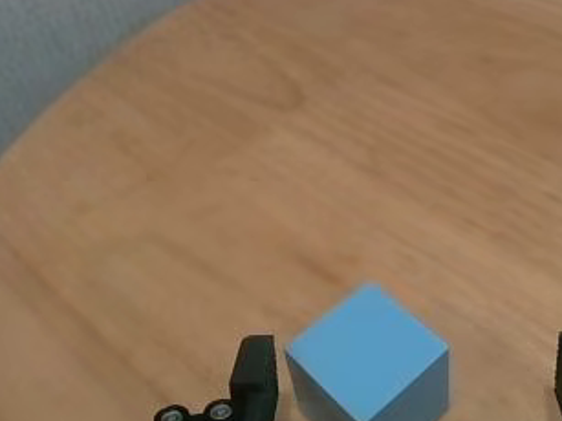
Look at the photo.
What distance separates the surface at [440, 149] from the unmarked blue block located at [370, 372], in centimetres?
12.0 centimeters
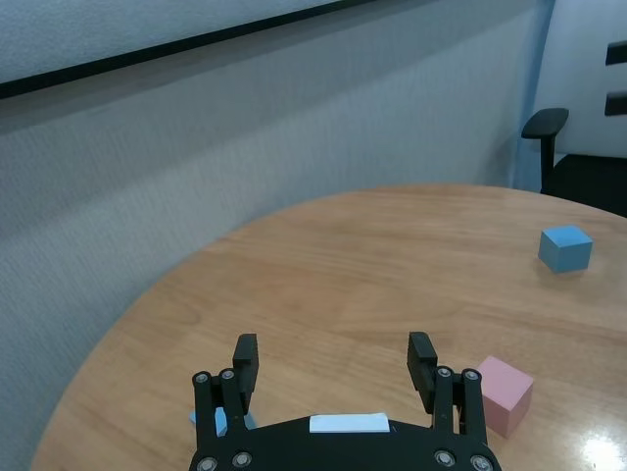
What distance separates the pink cube located at [505, 393] from the surface at [226, 318], in centimetres?
26.3 centimeters
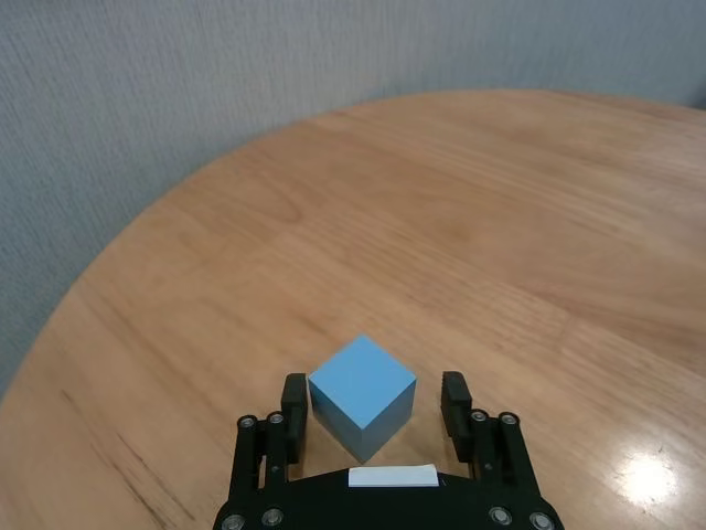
What distance separates the light blue block located at [361, 395] from the surface at [189, 373], in centimetres?
9.5 centimeters
